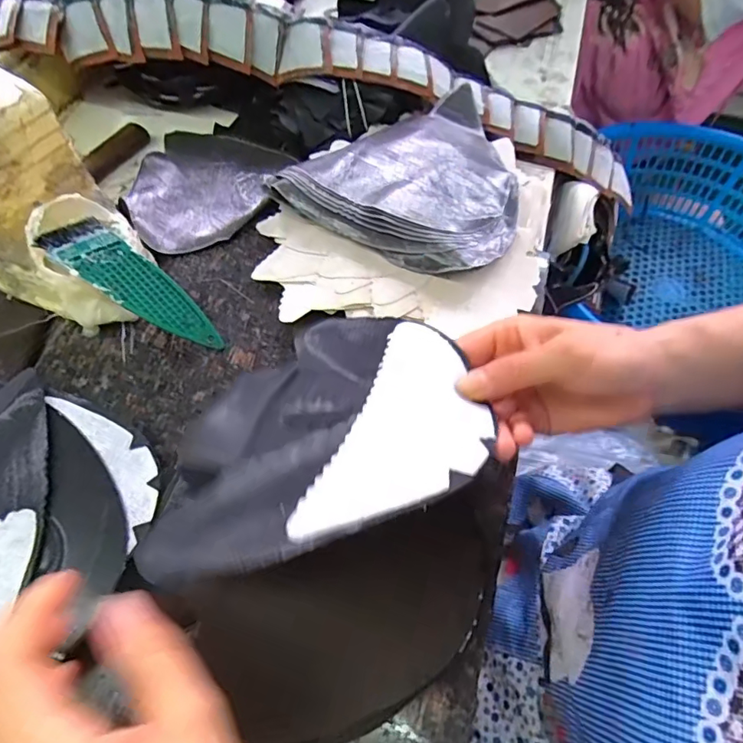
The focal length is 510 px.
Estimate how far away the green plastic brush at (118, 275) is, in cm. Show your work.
Opposite edges: (48, 232), (223, 348)
True span parallel to the image plane ≈ 15.4 cm
Span in pixels = √((223 − 48)² + (348 − 232)²) = 210 px
Depth = focal length × true span / span in pixels = 510 × 15.4 / 210 = 37.4 cm
